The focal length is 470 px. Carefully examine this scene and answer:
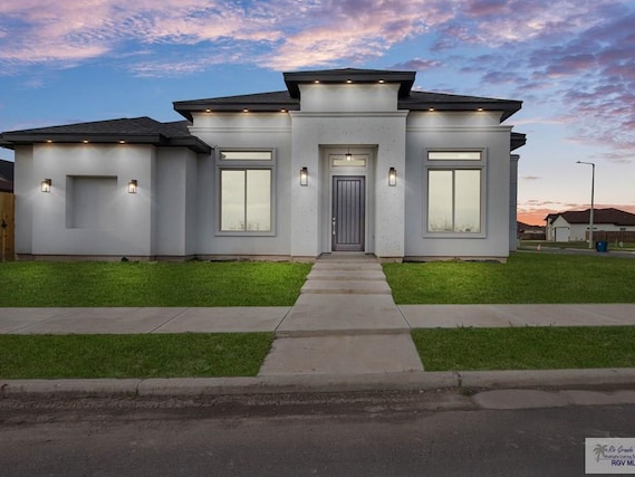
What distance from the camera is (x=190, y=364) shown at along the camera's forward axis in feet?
18.4

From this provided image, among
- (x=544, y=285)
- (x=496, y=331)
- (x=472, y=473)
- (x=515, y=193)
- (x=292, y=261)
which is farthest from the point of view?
(x=515, y=193)

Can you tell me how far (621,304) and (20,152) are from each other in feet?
57.8

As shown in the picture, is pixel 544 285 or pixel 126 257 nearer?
pixel 544 285

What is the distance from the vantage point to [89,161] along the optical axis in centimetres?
1501

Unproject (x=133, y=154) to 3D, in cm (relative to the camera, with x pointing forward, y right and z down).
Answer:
(1489, -581, -264)

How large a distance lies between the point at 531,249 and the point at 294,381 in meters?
28.1

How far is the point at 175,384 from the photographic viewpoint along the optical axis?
504 centimetres

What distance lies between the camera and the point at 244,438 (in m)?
4.06

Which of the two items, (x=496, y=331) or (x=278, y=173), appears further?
(x=278, y=173)

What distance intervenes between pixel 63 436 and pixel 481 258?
13.7 meters

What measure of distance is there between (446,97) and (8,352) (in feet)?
48.9

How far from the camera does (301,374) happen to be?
5.33 meters

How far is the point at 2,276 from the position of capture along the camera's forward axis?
1227 cm

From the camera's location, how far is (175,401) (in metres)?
4.89

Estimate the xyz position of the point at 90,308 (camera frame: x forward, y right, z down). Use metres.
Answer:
(8.87, -4.26, 1.32)

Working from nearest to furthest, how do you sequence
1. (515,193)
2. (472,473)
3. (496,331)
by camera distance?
(472,473), (496,331), (515,193)

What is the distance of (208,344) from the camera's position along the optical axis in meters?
6.38

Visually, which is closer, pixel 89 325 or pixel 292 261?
pixel 89 325

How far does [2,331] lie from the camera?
23.5 feet

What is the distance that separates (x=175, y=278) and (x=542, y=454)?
9.88 metres

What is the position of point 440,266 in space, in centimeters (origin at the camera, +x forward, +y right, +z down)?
(1409, 363, 82)

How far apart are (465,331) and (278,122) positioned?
10627 millimetres
